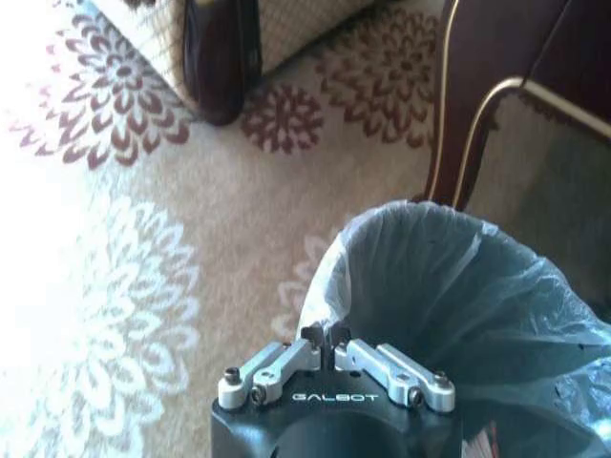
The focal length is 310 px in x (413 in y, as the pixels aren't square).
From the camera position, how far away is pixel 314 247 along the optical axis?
0.62 meters

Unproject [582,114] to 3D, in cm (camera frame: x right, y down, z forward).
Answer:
(32.5, -10.4, 36.3)

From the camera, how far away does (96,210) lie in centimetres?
66.3

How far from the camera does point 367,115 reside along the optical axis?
2.794ft

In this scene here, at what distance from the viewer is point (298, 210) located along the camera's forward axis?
2.211 ft

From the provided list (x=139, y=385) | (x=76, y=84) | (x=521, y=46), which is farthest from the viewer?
(x=76, y=84)

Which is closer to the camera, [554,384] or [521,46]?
[554,384]

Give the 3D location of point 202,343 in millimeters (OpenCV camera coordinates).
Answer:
(-186, 147, 542)

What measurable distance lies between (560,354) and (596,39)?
0.26 meters

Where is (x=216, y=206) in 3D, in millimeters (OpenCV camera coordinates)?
(-201, -40, 672)

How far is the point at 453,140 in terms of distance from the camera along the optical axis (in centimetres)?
50.7

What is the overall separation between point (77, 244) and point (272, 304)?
41.2cm

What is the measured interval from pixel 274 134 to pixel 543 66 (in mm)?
555

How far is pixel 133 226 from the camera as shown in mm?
648

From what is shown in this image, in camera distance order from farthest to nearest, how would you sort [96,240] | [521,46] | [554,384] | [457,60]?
1. [96,240]
2. [457,60]
3. [521,46]
4. [554,384]

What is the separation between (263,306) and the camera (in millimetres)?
574

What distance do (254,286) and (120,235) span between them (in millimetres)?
297

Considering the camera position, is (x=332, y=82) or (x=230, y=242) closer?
(x=230, y=242)

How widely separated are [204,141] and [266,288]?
1.125 ft

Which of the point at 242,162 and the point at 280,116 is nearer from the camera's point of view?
the point at 242,162

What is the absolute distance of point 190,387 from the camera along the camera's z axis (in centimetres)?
50.7

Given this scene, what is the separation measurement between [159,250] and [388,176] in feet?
1.69

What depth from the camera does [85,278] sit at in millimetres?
585
